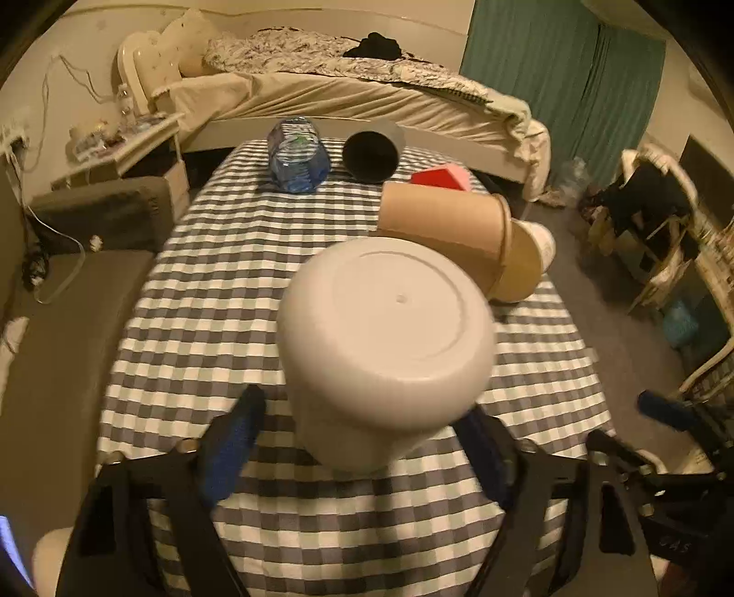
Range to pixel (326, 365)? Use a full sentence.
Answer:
Pixel (326, 365) appears at a camera distance of 63 mm.
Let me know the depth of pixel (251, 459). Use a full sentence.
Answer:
From the lens, pixel (251, 459) is about 127 mm away.
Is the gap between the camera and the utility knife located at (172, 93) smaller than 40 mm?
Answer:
I'd need a view that shows the utility knife, and this one doesn't.
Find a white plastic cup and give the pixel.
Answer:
(387, 340)
